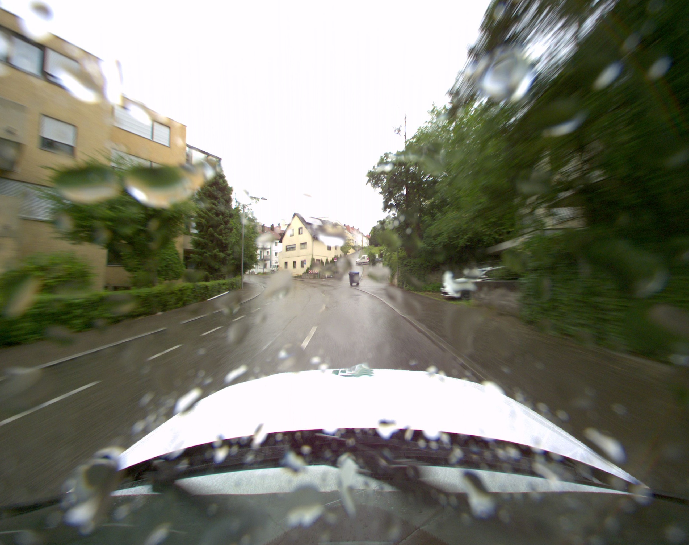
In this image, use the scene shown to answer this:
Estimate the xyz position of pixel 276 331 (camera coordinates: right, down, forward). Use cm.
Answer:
(-196, 160, 692)

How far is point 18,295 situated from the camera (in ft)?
21.8

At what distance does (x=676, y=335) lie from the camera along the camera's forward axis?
3487mm

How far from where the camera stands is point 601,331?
181 inches

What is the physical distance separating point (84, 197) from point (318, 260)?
125ft

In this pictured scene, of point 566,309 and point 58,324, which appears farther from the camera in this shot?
point 58,324

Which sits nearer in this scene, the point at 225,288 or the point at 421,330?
the point at 421,330

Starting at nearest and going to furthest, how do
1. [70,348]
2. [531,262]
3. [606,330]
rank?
[606,330] < [531,262] < [70,348]

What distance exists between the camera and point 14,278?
21.7 feet

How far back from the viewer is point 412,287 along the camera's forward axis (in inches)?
717

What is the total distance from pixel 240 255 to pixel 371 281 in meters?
15.3

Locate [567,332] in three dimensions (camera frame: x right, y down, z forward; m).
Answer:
(4.38, 1.21, 5.16)

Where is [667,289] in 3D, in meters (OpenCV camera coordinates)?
(4.48, 0.26, 3.63)

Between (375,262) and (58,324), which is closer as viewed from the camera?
(58,324)

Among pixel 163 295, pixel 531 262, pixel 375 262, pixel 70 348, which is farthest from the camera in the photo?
pixel 375 262

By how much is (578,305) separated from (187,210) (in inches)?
478

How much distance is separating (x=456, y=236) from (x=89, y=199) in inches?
643

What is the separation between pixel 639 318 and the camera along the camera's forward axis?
155 inches

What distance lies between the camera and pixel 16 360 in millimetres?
5442

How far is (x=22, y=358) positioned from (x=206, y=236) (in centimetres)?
1266

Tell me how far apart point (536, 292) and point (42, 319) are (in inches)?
453

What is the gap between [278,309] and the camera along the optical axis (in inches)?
440

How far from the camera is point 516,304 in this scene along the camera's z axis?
23.3 ft
